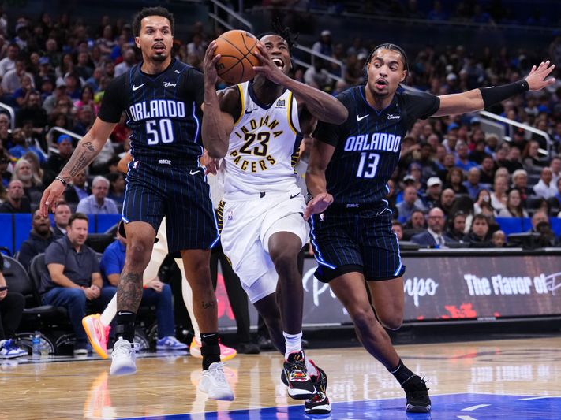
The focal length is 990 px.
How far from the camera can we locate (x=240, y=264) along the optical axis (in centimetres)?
622

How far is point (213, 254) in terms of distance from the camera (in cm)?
1044

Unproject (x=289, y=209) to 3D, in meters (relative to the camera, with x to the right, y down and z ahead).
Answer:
(0.05, 0.00, 6.10)

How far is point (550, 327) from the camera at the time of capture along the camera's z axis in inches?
557

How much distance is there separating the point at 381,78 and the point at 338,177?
68 centimetres

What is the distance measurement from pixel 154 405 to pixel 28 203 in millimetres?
6493

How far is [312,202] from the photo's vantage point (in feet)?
19.1

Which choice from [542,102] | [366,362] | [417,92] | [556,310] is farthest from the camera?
[542,102]

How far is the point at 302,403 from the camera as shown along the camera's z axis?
637 cm

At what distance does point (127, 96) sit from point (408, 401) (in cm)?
261

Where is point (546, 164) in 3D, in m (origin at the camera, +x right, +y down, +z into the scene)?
(5.57, -0.96, 20.72)

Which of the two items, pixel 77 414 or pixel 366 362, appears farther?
pixel 366 362

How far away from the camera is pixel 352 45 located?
25.5 m

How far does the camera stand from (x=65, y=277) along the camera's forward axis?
35.0ft

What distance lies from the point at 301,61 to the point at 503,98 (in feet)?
57.2

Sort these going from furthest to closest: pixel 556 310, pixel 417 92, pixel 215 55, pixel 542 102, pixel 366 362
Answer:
pixel 542 102, pixel 556 310, pixel 366 362, pixel 417 92, pixel 215 55

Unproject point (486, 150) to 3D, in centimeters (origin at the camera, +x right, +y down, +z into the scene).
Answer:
(423, -121, 2029)

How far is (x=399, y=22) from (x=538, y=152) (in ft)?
24.8

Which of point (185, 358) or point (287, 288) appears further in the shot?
point (185, 358)

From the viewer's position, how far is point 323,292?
1193cm

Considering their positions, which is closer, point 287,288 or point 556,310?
point 287,288

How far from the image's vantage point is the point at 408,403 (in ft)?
19.4

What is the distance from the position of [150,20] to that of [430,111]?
1926mm
